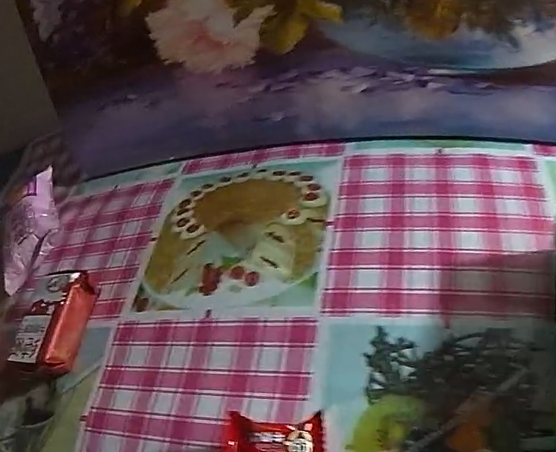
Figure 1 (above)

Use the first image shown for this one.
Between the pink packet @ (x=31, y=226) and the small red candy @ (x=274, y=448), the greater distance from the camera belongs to the pink packet.
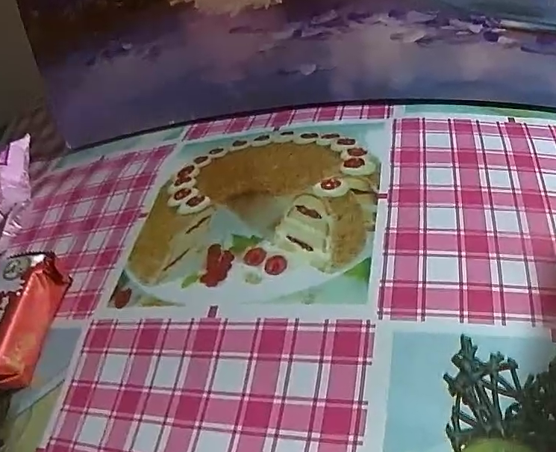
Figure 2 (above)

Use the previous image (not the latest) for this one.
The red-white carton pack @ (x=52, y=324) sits 24.2 centimetres from the camera.
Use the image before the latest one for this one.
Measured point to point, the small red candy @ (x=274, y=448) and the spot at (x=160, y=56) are 27.0 centimetres apart.
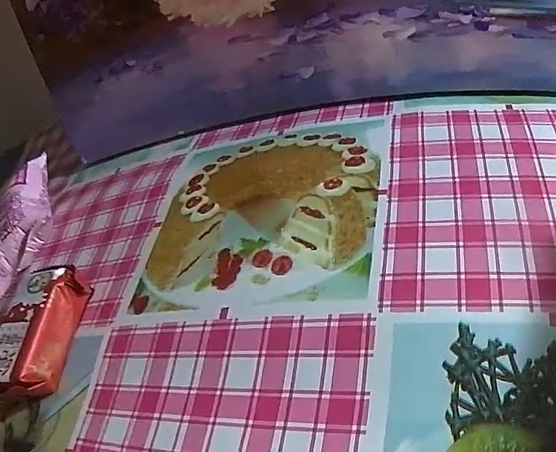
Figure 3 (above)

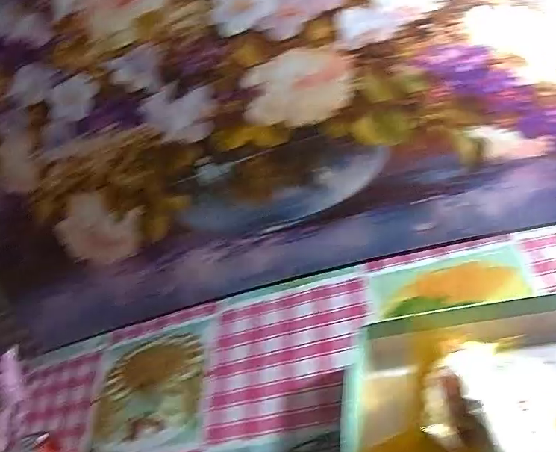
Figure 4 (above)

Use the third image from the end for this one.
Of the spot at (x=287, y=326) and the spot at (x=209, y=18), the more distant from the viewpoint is the spot at (x=209, y=18).
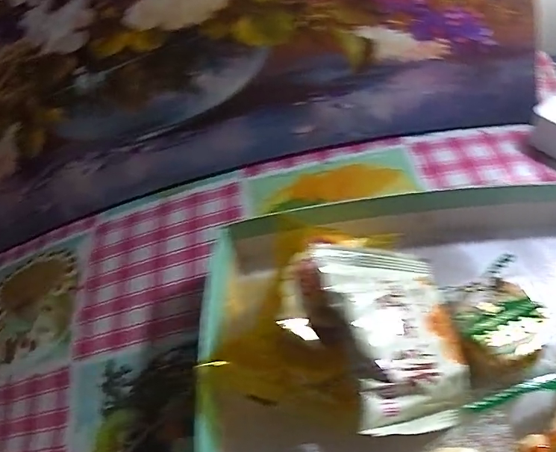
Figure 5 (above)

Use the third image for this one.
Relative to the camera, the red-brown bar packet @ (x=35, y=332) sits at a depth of 18.8 centimetres.
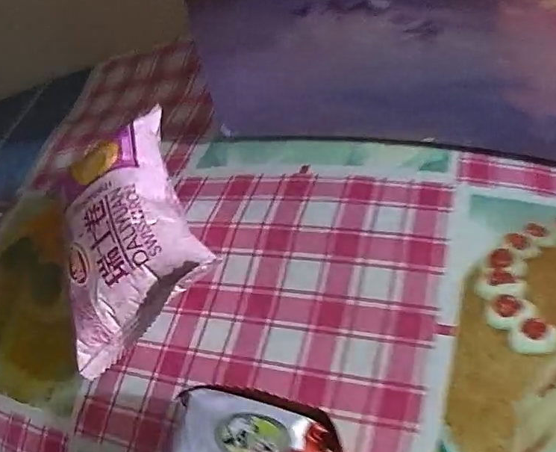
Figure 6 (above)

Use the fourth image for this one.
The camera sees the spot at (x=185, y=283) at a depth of 38.9 centimetres.
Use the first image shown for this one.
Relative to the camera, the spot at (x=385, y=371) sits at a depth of 19.1 centimetres.
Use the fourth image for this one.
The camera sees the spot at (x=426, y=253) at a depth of 34.5 centimetres.
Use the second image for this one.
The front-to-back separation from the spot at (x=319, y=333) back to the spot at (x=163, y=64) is 11.6 centimetres.
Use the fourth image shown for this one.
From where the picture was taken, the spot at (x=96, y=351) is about 41.0 centimetres away.
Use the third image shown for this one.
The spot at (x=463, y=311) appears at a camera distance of 14.3 centimetres.
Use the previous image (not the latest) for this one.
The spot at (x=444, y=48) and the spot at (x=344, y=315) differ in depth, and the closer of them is the spot at (x=344, y=315).
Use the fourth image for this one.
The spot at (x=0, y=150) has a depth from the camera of 36.0 centimetres.
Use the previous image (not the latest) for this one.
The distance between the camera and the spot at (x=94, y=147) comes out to 33.6 centimetres.
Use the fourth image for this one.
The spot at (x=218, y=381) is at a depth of 31.8 centimetres.
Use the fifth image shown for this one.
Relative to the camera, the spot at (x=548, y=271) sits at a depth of 22.8 centimetres.
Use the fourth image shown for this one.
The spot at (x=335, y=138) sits 32.5 centimetres from the camera.
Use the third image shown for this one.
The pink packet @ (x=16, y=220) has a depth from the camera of 25.7 centimetres.
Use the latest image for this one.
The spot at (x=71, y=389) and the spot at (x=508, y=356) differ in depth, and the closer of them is the spot at (x=508, y=356).
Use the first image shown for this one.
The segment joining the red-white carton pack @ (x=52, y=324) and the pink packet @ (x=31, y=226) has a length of 10.4 centimetres.
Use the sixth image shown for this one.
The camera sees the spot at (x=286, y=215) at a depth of 17.9 centimetres.
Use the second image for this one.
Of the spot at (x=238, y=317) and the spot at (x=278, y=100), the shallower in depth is the spot at (x=238, y=317).
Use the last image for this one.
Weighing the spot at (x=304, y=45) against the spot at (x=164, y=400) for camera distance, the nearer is the spot at (x=164, y=400).
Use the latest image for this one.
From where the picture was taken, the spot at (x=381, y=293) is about 14.8 centimetres away.
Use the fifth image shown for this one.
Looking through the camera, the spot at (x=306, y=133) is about 33.6 centimetres away.
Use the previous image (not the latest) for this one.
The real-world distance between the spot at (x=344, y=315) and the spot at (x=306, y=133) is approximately 18.6 centimetres.
